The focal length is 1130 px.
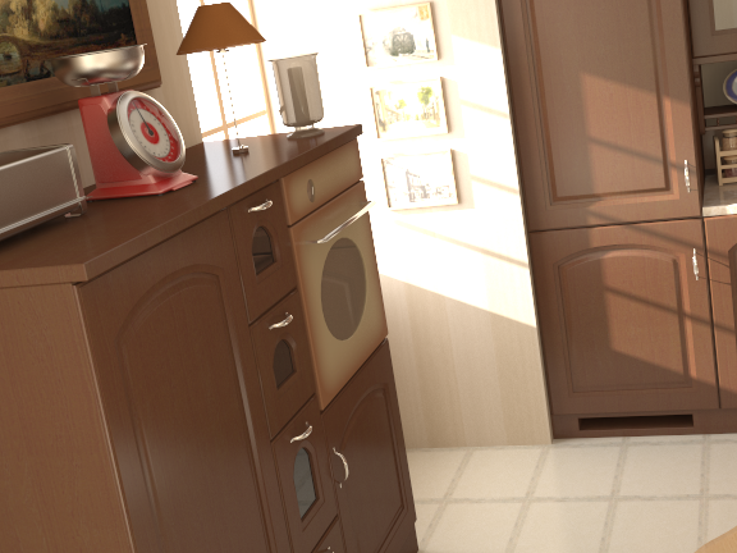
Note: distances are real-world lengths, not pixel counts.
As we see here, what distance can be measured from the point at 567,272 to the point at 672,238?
0.39 meters

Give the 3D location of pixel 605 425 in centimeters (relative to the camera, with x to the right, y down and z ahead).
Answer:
(88, 55, 420)

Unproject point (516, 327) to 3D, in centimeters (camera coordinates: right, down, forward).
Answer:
(54, 18, 410)

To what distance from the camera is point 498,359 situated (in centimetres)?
415

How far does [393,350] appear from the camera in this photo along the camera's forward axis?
4.27 m

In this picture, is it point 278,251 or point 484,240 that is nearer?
point 278,251

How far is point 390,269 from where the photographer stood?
4.18 metres

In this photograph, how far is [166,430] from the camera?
2135 mm

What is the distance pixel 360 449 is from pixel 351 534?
0.78 feet

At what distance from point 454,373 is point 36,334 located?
97.1 inches

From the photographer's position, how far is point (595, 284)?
401cm

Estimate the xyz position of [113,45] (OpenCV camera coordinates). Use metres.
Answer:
(-0.65, -0.59, 2.92)

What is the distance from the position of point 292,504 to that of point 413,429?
1.72 metres

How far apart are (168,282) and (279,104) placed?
107 centimetres

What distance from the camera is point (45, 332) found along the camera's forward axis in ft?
6.30

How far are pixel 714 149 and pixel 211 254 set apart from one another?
2465mm

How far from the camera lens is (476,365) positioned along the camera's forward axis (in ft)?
13.7

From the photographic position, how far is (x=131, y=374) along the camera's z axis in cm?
203

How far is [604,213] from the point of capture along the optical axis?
3.92m

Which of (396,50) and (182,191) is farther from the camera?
(396,50)

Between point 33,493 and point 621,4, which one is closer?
point 33,493

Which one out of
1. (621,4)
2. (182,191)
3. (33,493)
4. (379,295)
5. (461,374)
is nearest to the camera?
(33,493)

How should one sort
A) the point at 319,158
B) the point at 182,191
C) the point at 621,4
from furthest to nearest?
the point at 621,4 → the point at 319,158 → the point at 182,191
